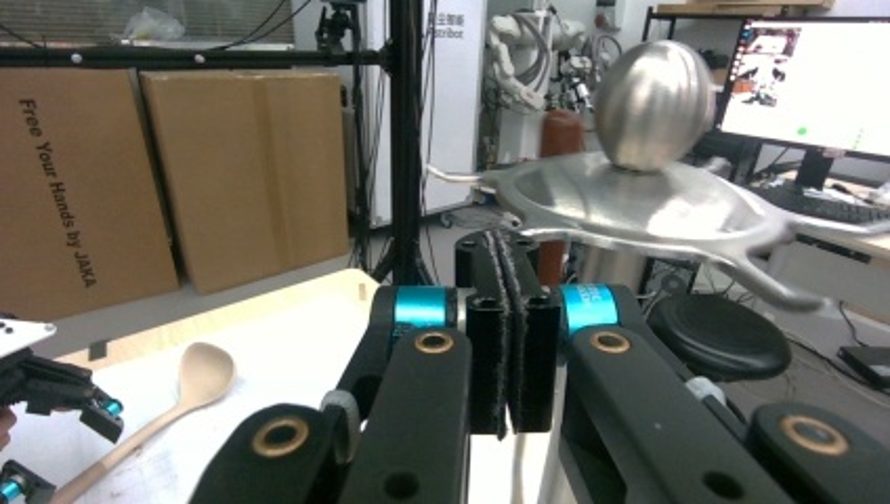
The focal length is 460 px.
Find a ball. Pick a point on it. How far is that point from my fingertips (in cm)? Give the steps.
Where the fingertips would meet: pixel (481, 285), depth ≈ 11.2 cm
Ball: pixel (653, 89), depth ≈ 12.3 cm
Ahead = object depth - fingertip depth = 12.3 - 11.2 = 1.1 cm
Right of the fingertips ≈ 4.8 cm
Down from the fingertips ≈ -5.2 cm
Distance = √(ahead² + right² + down²) = √(1.1² + 4.8² + (-5.2)²) = 7.2 cm
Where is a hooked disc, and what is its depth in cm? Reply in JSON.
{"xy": [630, 206], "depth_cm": 12.7}
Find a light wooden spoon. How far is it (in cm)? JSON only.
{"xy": [198, 379], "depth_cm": 58.3}
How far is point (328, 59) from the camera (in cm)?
134.3
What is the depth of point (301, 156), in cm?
206.4
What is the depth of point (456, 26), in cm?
242.5
